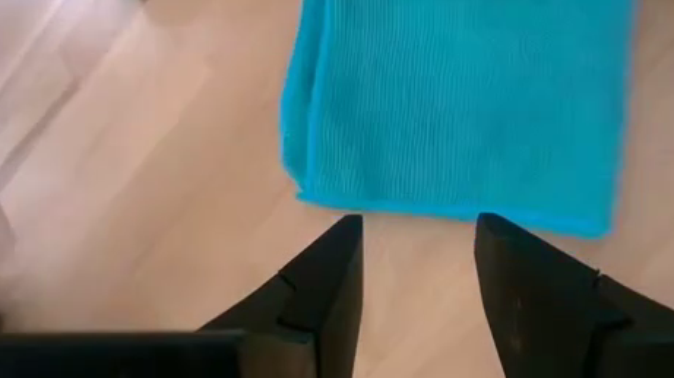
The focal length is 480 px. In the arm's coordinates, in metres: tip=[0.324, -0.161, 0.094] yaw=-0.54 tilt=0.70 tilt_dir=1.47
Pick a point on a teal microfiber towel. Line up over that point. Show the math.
Teal microfiber towel: pixel (458, 81)
Where the gripper would land: (476, 262)
Error right in the image ~ -0.002 m
Error up in the image ~ 0.081 m
Image right, in the arm's axes = (cos(yaw), sin(yaw)) = (cos(-0.54), sin(-0.54)) = (0.858, -0.514)
Image up, in the arm's axes = (-sin(yaw), cos(yaw)) = (0.514, 0.858)
Move = error right * image right + error up * image up = -0.002 * (0.858, -0.514) + 0.081 * (0.514, 0.858) = (0.040, 0.071) m
Goal = tip + move = (0.324, -0.161) + (0.040, 0.071) = (0.364, -0.090) m
Length of the move = sqrt(0.040**2 + 0.071**2) = 0.081 m
Already lined up (within 0.02 m)? 0.081 >= 0.02, so no
